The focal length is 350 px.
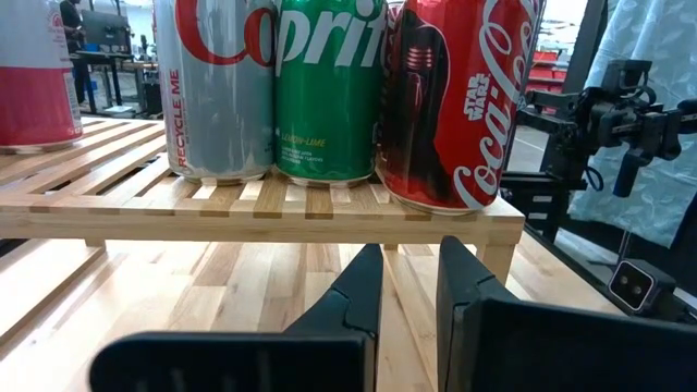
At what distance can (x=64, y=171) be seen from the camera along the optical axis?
22.5 centimetres

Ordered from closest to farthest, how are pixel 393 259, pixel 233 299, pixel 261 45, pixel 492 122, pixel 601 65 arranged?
pixel 492 122
pixel 261 45
pixel 233 299
pixel 393 259
pixel 601 65

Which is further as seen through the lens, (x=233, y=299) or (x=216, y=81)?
(x=233, y=299)

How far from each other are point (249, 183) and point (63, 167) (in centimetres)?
12.8

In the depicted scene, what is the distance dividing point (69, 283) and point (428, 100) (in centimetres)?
44.2

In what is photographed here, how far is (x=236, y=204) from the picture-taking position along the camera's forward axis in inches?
7.65

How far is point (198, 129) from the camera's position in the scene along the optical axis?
0.650 ft

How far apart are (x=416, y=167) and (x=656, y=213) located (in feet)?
8.247

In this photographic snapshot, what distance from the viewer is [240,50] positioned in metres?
0.189

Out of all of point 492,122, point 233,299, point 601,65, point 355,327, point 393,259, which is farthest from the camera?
point 601,65

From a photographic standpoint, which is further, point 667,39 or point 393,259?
point 667,39

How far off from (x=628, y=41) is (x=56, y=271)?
9.110ft

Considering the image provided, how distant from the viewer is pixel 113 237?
18.5 cm

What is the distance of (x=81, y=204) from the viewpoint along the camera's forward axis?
0.180 meters

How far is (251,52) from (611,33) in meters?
2.677

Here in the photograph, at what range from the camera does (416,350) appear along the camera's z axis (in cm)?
34.4

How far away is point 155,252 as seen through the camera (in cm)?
46.5

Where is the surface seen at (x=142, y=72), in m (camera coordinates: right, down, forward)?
(-3.087, -1.874, 5.177)

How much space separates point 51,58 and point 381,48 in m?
0.230

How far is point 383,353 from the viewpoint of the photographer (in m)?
0.340

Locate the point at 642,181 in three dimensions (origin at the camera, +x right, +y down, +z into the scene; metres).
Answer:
(1.703, -0.103, 2.040)

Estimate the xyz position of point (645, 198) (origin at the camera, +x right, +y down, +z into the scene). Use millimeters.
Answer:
(1721, -1, 2039)
